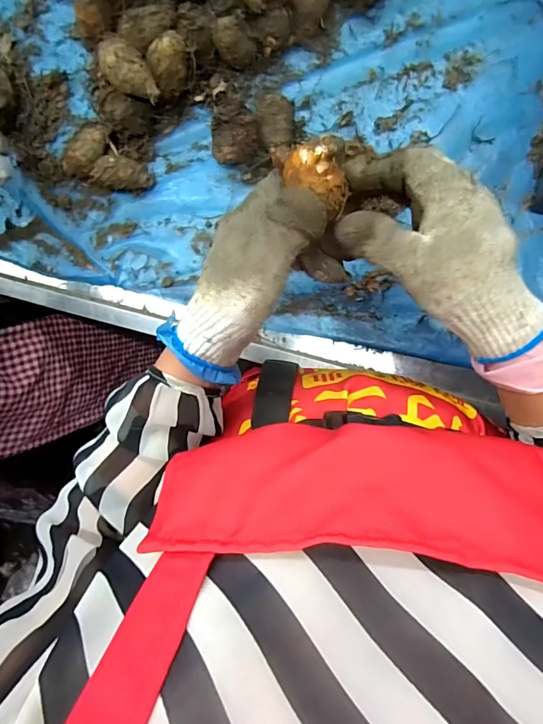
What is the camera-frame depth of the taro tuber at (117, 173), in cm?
47.4
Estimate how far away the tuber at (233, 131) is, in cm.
44.9
